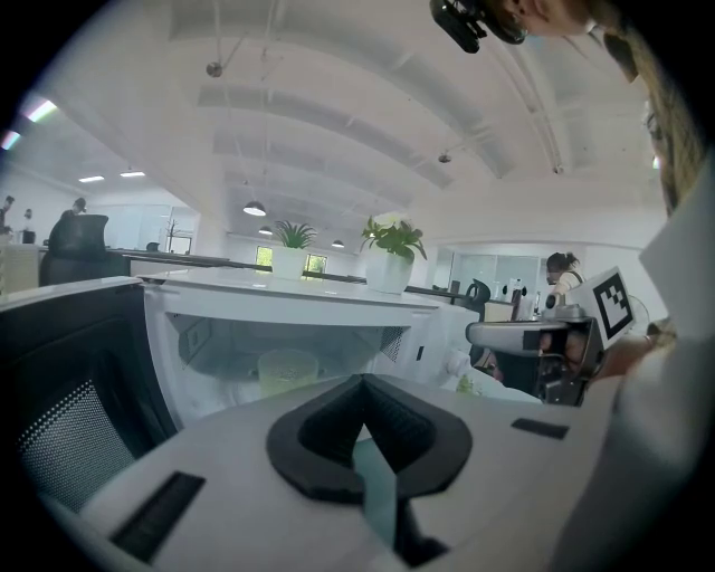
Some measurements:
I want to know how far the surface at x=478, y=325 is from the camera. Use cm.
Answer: About 15.9 centimeters from the camera.
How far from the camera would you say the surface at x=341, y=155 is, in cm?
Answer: Its depth is about 287.4 centimeters.
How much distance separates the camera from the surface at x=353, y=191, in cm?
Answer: Somewhere near 383.1 centimeters.
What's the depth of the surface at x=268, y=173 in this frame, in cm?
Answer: Roughly 323.4 centimeters.
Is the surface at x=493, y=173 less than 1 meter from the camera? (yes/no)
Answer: no
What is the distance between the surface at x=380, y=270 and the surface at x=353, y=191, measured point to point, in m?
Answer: 4.260 meters or so.
